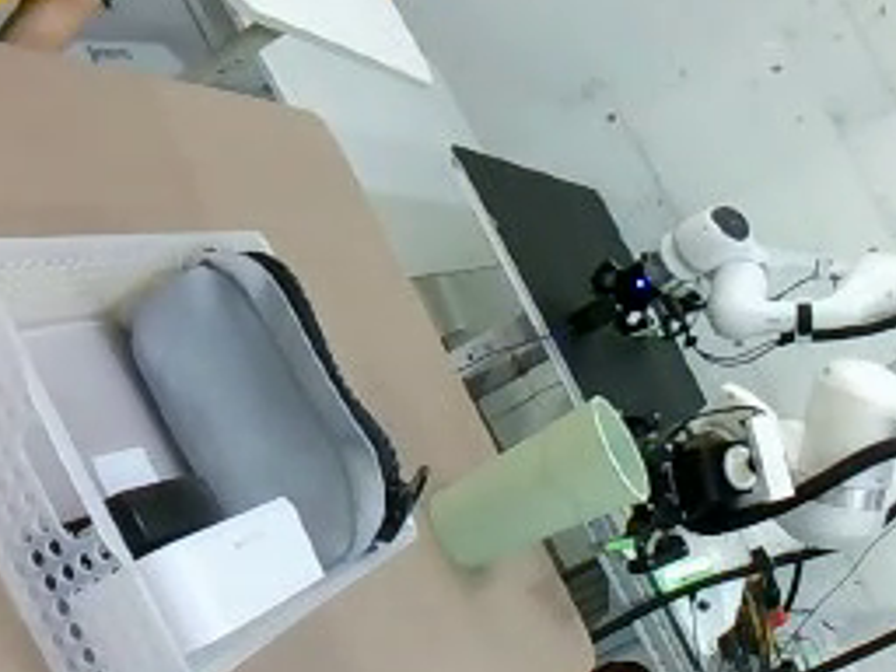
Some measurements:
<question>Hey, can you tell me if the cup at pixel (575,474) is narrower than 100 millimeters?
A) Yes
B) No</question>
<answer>A)</answer>
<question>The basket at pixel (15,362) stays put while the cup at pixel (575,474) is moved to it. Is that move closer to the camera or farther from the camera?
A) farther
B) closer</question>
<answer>B)</answer>
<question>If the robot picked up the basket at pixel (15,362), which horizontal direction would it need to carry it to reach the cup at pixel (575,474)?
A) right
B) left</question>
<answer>A)</answer>
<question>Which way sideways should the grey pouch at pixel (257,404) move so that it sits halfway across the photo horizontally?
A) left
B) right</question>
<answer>B)</answer>
